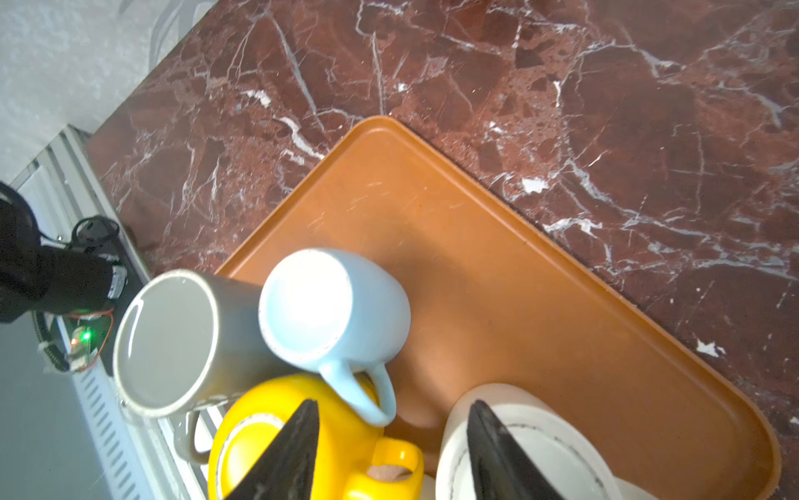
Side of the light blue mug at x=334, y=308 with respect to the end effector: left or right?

left

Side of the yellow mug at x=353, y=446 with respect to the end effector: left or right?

left

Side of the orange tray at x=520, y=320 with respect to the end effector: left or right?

right

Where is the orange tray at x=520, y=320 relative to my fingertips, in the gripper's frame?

right: 4.1 inches, down: 2.2 inches, forward: 4.4 inches

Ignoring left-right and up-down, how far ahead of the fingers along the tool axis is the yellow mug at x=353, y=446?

~1.4 inches

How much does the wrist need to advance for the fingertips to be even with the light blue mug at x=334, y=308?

~2.4 inches

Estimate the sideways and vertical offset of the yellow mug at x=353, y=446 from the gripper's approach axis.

left: 0.7 inches, down: 3.0 inches

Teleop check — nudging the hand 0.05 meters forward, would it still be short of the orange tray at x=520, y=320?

yep

